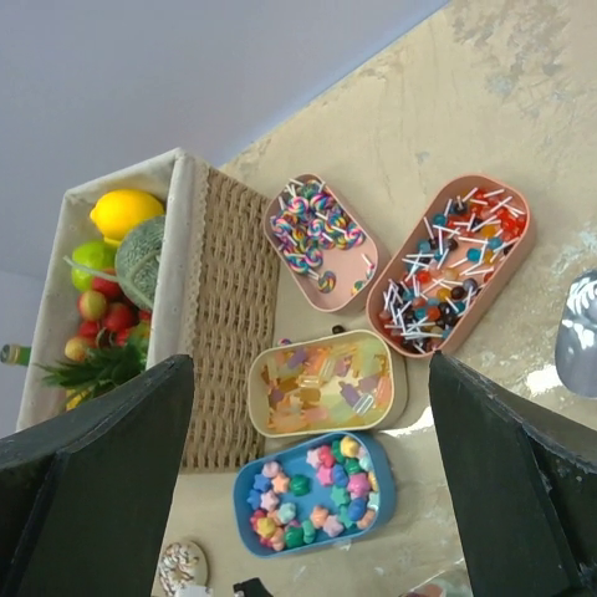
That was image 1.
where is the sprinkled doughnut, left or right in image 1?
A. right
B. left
B. left
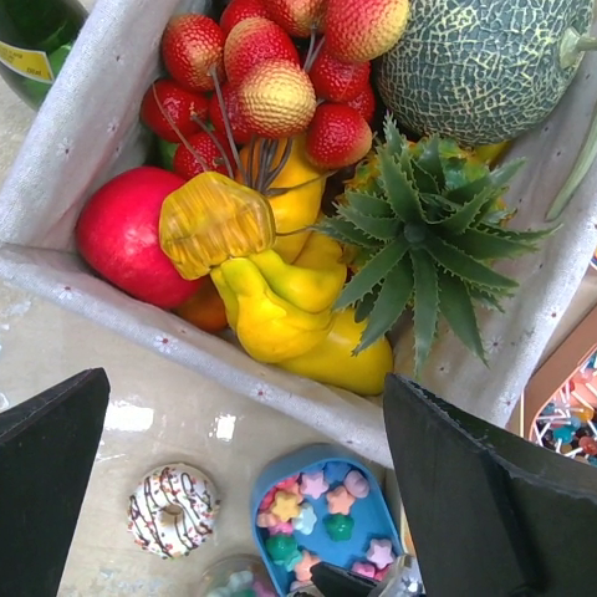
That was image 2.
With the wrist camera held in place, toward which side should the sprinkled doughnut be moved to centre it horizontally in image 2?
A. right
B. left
A. right
